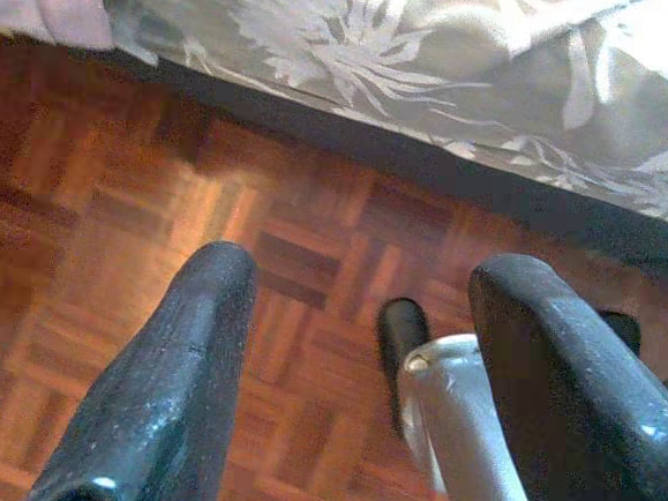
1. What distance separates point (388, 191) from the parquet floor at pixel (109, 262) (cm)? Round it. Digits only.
41
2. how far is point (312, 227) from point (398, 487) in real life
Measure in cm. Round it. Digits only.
39
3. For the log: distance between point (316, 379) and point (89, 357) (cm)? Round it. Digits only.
32
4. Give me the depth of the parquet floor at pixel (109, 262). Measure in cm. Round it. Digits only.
66
